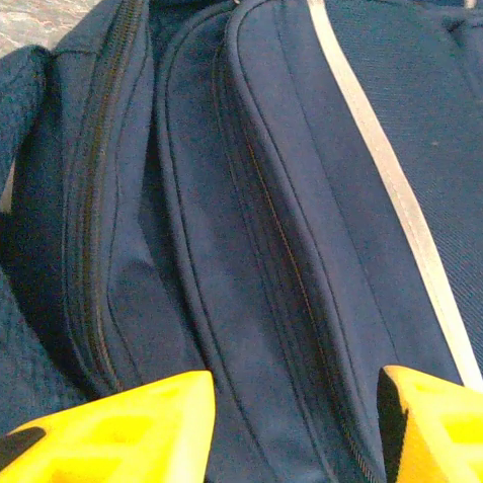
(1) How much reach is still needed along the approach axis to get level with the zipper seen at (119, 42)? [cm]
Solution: Approximately 7.3 cm.
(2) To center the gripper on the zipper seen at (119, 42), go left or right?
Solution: Left.
